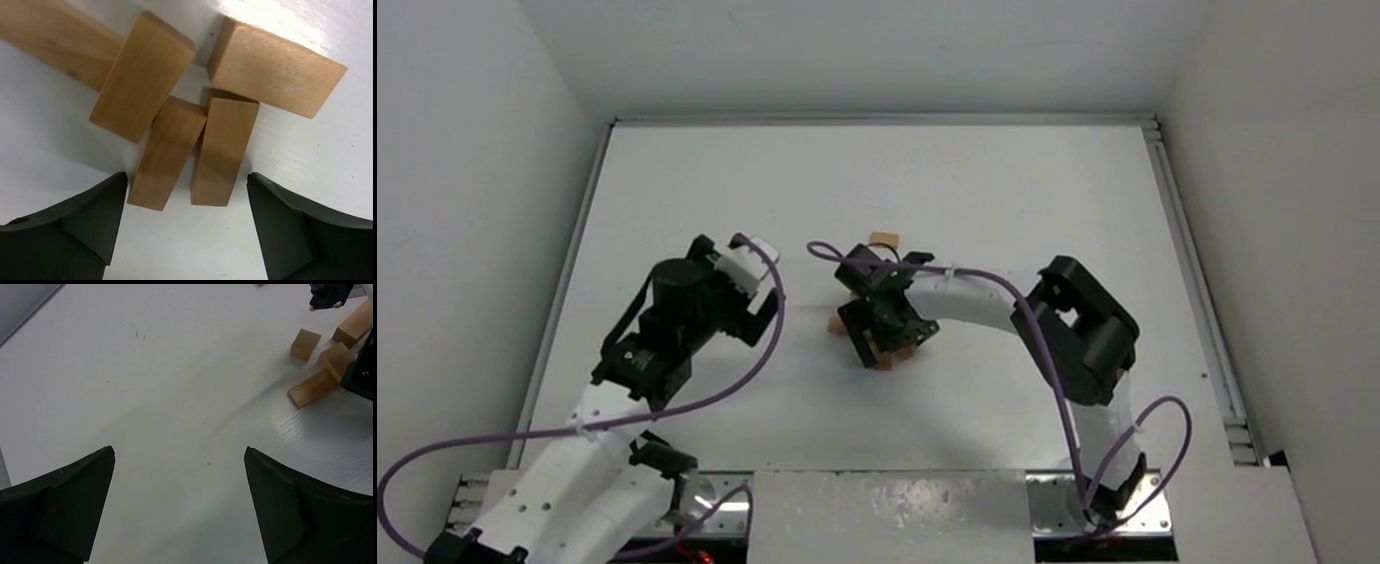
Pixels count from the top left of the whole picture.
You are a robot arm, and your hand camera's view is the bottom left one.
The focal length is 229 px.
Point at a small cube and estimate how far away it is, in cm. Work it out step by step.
Position in the image: (306, 344)
Edges: (295, 339), (313, 349)
Span in the image = √((313 - 295)² + (349 - 339)²) = 21 px
Physical span ≈ 2.4 cm
Distance = focal length · physical span / span in the image = 229 · 2.4 / 21 = 26.2 cm
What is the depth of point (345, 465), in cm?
25.2
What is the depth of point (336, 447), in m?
0.258
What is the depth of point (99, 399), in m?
0.382
